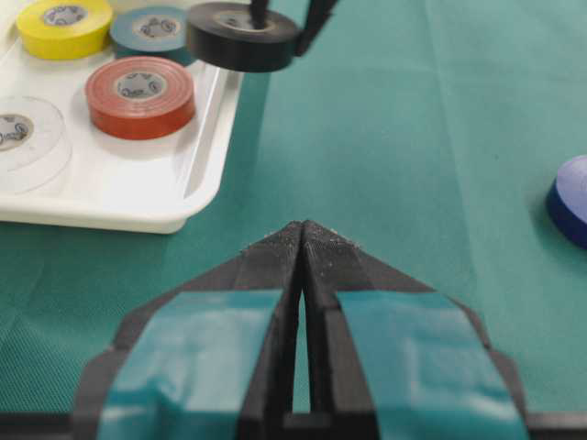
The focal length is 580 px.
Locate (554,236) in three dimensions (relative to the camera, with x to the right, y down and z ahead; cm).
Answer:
(14.8, 1.1, 31.7)

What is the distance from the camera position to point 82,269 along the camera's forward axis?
0.283 m

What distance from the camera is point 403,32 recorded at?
45.6 centimetres

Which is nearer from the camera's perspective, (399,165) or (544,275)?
(544,275)

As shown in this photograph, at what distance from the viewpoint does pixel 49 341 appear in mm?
256

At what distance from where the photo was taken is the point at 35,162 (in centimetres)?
30.9

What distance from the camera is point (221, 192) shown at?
0.324 metres

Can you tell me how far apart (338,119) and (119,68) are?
14.1 centimetres

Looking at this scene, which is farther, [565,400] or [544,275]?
[544,275]

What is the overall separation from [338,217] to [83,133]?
163 mm

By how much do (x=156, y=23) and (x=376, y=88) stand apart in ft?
0.525

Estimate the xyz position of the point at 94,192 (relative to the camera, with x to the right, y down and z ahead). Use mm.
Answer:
(-103, -13, 318)

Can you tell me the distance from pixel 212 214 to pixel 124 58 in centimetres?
12.8

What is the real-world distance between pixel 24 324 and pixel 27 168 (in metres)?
0.091

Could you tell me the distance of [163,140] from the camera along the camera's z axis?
35.0cm

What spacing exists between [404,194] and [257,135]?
0.318 feet

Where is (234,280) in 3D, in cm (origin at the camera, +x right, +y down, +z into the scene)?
(-0.9, 1.1, 10.3)

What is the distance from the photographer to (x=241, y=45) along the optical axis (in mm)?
276

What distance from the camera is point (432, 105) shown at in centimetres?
39.1

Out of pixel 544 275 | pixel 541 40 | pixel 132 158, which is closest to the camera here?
pixel 544 275

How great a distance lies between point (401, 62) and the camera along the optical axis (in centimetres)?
42.6

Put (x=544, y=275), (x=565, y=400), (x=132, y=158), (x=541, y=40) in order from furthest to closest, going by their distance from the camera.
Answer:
1. (x=541, y=40)
2. (x=132, y=158)
3. (x=544, y=275)
4. (x=565, y=400)

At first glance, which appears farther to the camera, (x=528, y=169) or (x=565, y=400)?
(x=528, y=169)
